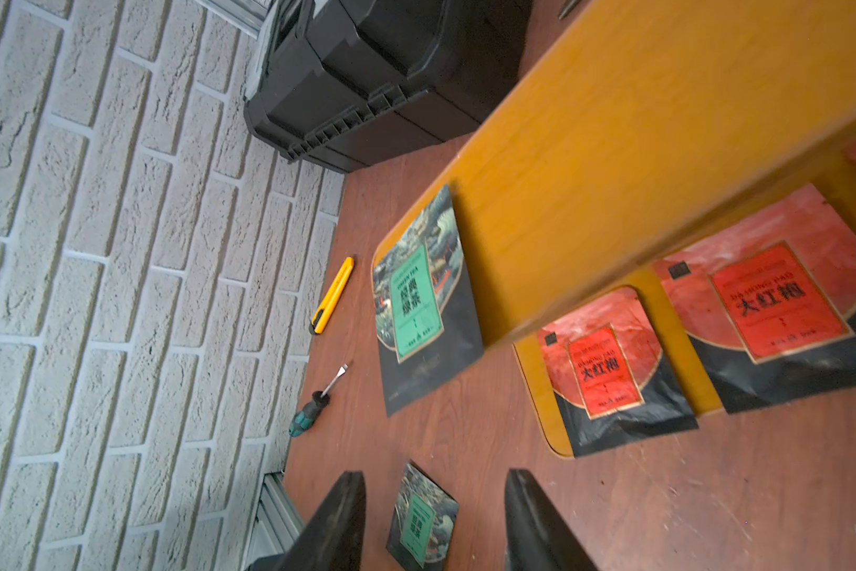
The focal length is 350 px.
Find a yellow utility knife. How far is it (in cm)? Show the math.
Pixel: (329, 302)
Edge pixels: (312, 333), (352, 257)
Size in pixels = sqrt((352 - 312)^2 + (333 - 257)^2) = 86 px
Actual size ≈ 14.8 cm
Distance from the camera = focal length * actual size / size in pixels = 350 * 14.8 / 86 = 60.2 cm
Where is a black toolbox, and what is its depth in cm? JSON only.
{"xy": [385, 68], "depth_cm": 31.1}
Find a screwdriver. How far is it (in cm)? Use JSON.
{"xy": [304, 416], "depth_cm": 55.7}
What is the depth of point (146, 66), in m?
0.526
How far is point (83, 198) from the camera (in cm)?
49.2
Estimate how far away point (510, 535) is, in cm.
9.1
